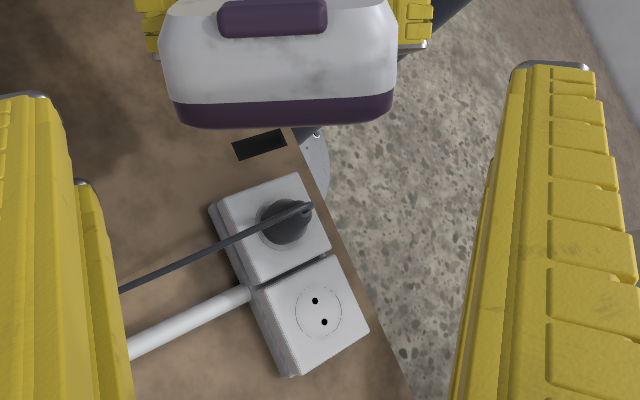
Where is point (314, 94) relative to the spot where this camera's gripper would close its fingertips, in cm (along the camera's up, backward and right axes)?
(1.4, -0.4, 0.8)

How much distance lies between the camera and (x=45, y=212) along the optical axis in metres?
0.09

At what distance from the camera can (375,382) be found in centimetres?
45.5

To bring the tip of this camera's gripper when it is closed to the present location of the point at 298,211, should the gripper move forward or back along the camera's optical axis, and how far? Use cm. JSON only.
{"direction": "forward", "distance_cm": 17.8}

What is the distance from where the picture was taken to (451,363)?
1582 millimetres

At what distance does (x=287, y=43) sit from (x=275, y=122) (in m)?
0.03

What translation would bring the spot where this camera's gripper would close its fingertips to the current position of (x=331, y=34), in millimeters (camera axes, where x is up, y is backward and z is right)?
(30, 5, 13)

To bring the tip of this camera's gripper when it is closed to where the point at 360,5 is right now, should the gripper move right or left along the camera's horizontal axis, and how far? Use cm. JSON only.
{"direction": "right", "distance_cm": 2.2}

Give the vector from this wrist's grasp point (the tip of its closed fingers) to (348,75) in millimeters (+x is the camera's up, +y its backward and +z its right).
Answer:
(19, -1, 18)

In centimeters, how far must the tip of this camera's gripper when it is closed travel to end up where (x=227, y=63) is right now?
2.9

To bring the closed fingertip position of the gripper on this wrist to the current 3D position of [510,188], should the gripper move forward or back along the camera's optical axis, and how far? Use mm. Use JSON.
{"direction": "back", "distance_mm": 54}

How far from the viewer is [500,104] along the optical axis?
6.715ft

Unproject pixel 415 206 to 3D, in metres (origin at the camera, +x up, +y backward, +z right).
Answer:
(-0.023, -1.685, 0.333)

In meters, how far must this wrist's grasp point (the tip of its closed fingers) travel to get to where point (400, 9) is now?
0.08

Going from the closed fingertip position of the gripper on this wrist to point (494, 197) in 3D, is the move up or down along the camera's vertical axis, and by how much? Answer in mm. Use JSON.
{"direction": "down", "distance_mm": 18}

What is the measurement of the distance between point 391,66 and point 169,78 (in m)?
0.07

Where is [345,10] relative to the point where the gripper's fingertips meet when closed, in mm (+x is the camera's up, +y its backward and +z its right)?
(37, 5, 17)

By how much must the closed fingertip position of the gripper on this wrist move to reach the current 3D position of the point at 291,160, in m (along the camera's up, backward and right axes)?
(0.021, -0.330, -0.018)

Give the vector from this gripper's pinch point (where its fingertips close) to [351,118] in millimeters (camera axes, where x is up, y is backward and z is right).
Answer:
(8, -9, 20)

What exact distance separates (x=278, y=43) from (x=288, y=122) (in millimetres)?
25
